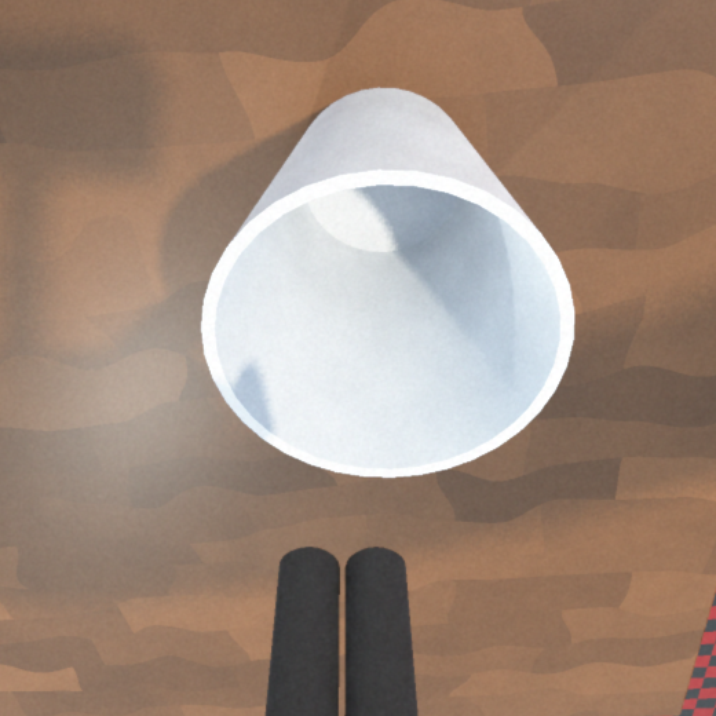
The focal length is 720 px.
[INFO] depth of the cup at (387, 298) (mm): 248
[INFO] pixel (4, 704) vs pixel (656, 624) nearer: pixel (656, 624)
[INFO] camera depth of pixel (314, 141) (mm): 191
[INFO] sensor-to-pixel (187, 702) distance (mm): 473
